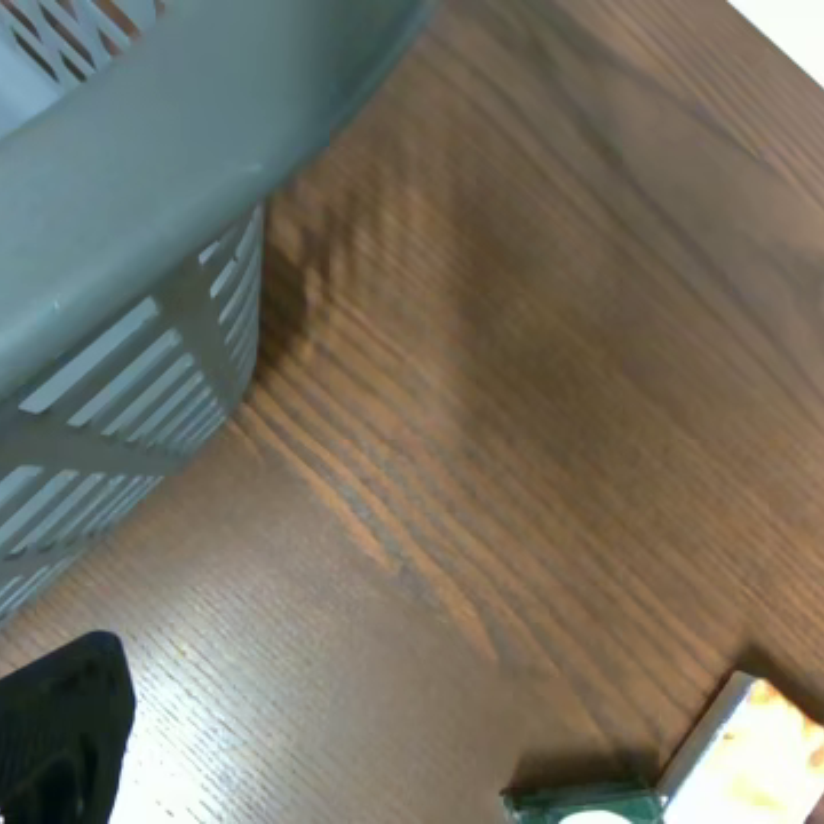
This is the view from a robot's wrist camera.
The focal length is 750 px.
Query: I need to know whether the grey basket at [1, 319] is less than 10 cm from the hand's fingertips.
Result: Yes
